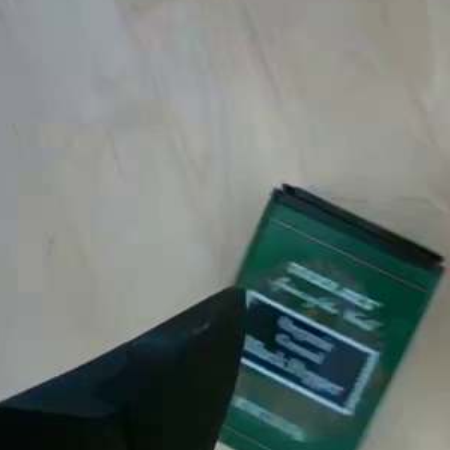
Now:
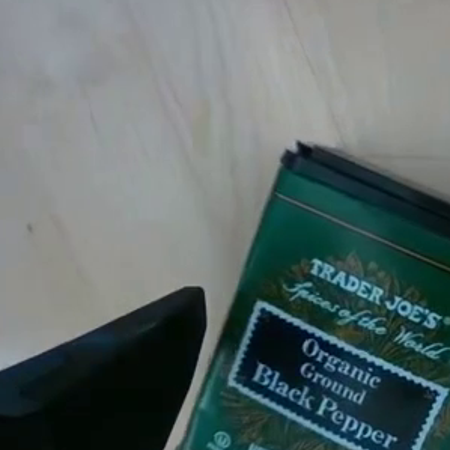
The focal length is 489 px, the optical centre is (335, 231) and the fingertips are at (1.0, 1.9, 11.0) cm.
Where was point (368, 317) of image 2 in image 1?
[327, 302]
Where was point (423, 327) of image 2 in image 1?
[363, 309]
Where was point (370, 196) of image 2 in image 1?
[330, 221]
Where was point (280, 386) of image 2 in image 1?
[263, 352]
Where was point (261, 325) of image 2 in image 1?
[252, 309]
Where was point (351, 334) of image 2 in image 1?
[314, 314]
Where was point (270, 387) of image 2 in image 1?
[255, 353]
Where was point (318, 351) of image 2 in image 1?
[291, 326]
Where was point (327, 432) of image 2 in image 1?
[294, 385]
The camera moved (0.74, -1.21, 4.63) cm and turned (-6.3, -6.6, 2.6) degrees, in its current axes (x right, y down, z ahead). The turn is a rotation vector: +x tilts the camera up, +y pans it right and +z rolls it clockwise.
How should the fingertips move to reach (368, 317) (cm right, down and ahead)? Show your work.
Match in image 1: (327, 302)
Lens distortion: small
Corrected for the turn = (327, 302) rotated by (6.3, 6.6, -2.6) degrees = (385, 247)
Disparity in y = 247 - 317 = -70 px
Pixels from centre = 247 - 231 = 16 px
Depth = (focal length · move down - pixels from centre · move ahead) / disparity = (489 · (-1.21) - 16 · 4.63) / (-70) = (-591.69 - 74.08) / (-70) = -665.77 / (-70) = 9.5 cm
Right of the camera = (x - centre x) · depth / focal length = (368 - 335) · 9.5 / 489 = 0.6 cm
Down from the camera = (y - centre y) · depth / focal length = (317 - 231) · 9.5 / 489 = 1.7 cm
Offset = (right, down, depth) - fingertips = (0.6, 1.7, 9.5) - (1.0, 1.9, 11.0) = (-0.4, -0.2, -1.5) cm
Between the fingers? yes
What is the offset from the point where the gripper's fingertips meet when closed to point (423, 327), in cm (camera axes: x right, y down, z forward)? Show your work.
Match in image 1: (363, 309)
Lens distortion: small
Corrected for the turn = (363, 309) rotated by (6.3, 6.6, -2.6) degrees = (422, 253)
Disparity in y = 253 - 327 = -74 px
Pixels from centre = 253 - 231 = 22 px
Depth = (focal length · move down - pixels from centre · move ahead) / disparity = (489 · (-1.21) - 22 · 4.63) / (-74) = (-591.69 - 101.86) / (-74) = -693.55 / (-74) = 9.4 cm
Right of the camera = (x - centre x) · depth / focal length = (423 - 335) · 9.4 / 489 = 1.7 cm
Down from the camera = (y - centre y) · depth / focal length = (327 - 231) · 9.4 / 489 = 1.8 cm
Offset = (right, down, depth) - fingertips = (1.7, 1.8, 9.4) - (1.0, 1.9, 11.0) = (0.7, -0.1, -1.6) cm
Between the fingers? yes
